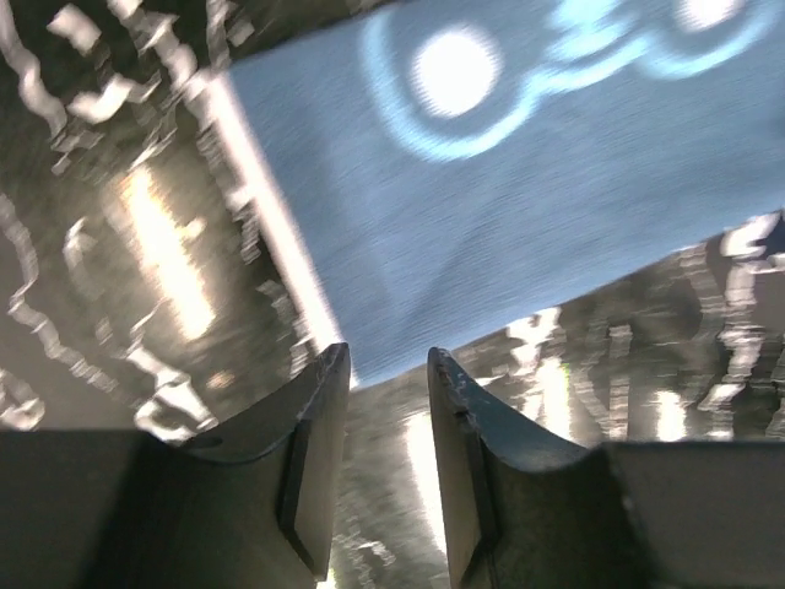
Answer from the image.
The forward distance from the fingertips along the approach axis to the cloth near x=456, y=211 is 6.5 centimetres.
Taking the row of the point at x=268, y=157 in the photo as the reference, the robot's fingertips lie below it.
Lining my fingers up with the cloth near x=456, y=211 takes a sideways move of 2.6 centimetres right.
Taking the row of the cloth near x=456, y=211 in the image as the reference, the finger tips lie below it.
